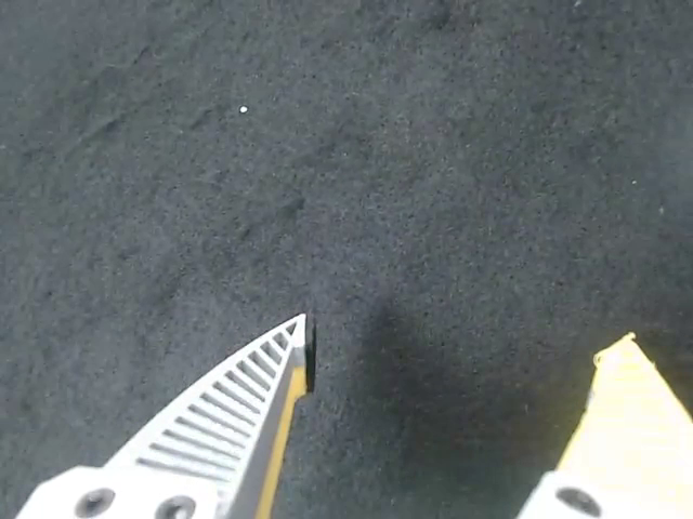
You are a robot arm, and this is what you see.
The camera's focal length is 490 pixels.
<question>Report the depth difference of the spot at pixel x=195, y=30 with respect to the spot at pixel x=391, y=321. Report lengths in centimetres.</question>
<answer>2.4 cm</answer>
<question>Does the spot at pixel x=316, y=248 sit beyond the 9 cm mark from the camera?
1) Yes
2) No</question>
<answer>1) Yes</answer>
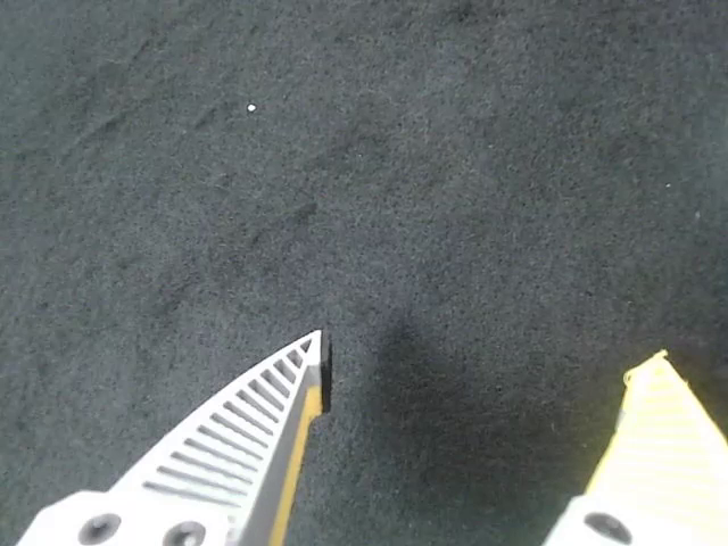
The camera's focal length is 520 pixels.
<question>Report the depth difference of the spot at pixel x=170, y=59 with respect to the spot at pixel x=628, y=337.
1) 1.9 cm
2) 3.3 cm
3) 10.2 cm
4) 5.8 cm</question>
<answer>2) 3.3 cm</answer>
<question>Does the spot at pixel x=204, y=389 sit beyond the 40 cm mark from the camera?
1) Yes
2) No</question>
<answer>2) No</answer>
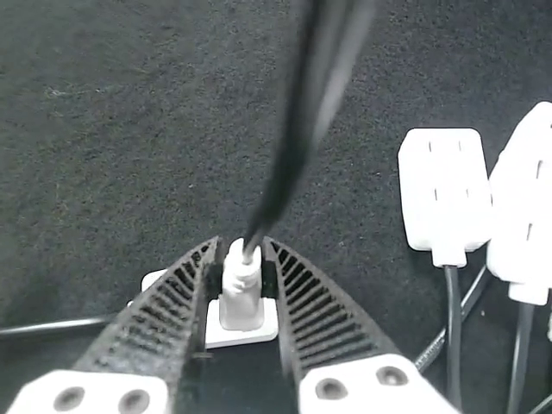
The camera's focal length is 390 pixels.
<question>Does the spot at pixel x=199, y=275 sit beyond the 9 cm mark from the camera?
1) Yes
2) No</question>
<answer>1) Yes</answer>
